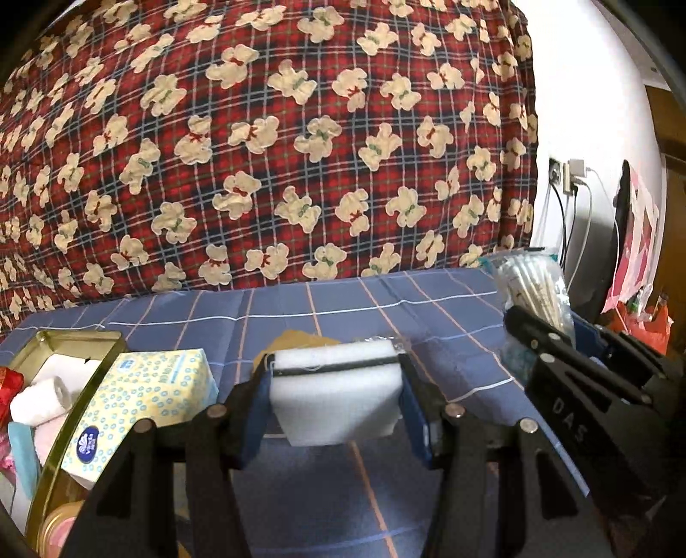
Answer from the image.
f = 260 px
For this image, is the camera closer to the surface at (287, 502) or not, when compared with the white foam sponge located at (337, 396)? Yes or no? No.
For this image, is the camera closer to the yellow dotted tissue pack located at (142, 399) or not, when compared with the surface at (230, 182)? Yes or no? Yes.
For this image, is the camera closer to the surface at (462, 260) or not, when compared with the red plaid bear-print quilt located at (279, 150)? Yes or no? No.
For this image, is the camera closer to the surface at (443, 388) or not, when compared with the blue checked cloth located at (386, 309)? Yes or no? Yes.
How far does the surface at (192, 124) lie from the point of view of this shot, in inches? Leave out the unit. 10.9
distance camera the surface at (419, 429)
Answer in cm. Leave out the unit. 7.5
